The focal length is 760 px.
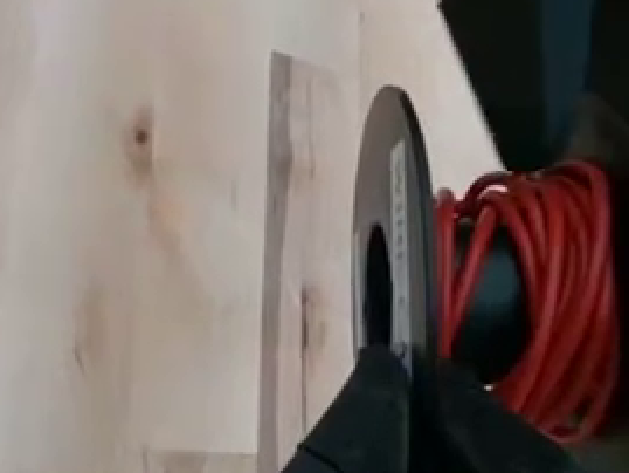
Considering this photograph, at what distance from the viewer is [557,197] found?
121 mm

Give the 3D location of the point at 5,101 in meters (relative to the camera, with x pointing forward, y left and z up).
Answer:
(0.262, 0.105, 0.046)

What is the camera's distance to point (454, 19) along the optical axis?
129 millimetres

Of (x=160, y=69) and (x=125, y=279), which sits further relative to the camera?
(x=160, y=69)

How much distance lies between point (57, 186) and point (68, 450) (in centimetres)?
8.8

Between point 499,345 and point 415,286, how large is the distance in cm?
2.3

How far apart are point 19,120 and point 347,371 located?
0.486 ft

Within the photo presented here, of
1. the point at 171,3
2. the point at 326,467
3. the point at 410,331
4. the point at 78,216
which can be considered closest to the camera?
the point at 326,467

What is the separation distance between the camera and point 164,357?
0.260 meters

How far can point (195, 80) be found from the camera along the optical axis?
301 mm

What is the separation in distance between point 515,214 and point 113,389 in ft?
0.555

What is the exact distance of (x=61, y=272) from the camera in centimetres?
25.3

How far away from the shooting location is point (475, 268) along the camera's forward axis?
0.387 ft

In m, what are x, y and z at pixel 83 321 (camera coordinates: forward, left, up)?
(0.251, 0.076, -0.028)

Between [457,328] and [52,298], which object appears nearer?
[457,328]

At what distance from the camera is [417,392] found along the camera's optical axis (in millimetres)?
94

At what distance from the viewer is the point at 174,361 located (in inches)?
10.26

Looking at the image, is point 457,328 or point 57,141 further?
point 57,141

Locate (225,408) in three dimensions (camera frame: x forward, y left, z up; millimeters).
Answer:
(264, 31, -60)

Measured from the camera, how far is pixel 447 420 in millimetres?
84

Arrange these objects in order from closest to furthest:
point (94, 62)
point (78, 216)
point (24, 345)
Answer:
point (24, 345)
point (78, 216)
point (94, 62)

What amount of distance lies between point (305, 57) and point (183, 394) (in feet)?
0.509

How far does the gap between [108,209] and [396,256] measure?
17.6 cm
